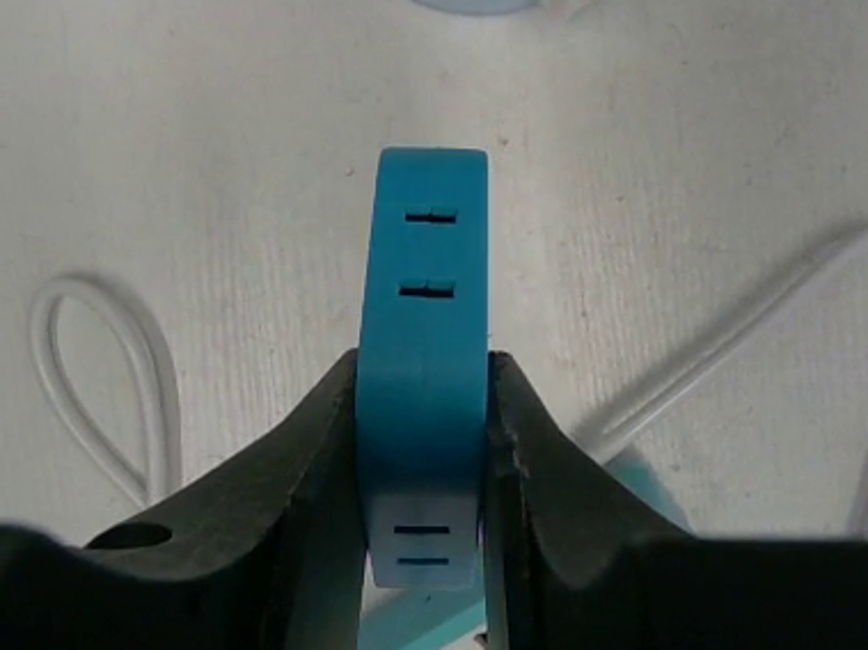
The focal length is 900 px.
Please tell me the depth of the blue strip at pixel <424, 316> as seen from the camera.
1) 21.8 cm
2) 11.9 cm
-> 2
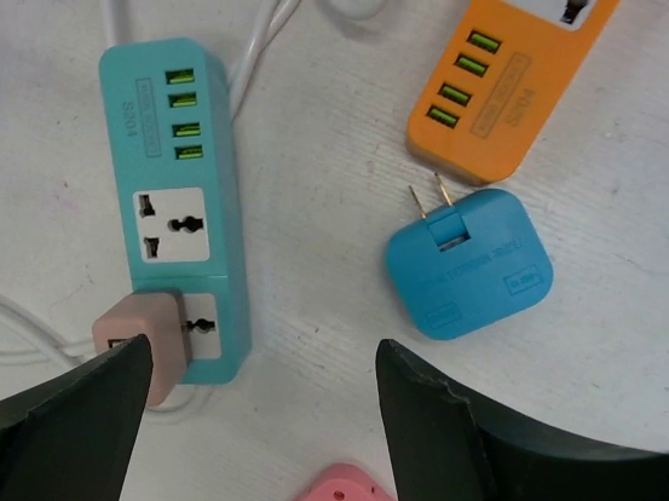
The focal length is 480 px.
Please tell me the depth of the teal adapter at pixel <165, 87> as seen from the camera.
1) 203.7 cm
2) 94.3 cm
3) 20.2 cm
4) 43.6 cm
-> 3
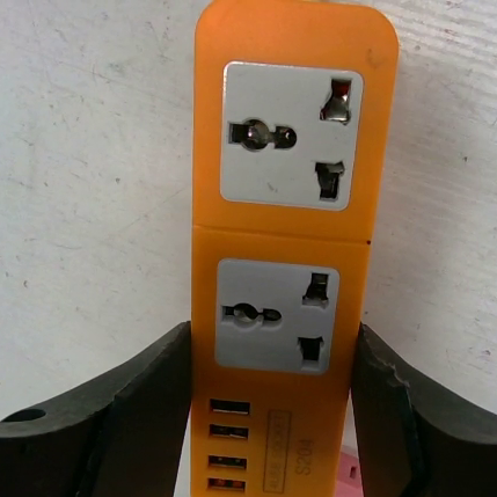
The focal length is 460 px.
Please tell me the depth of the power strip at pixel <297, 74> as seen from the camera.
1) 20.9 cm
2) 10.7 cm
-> 2
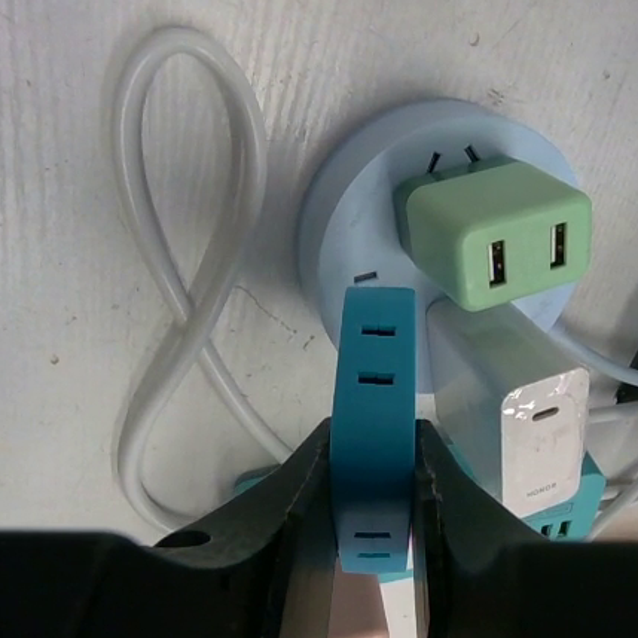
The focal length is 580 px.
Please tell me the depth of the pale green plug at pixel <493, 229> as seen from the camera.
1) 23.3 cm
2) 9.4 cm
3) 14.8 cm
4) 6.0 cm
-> 3
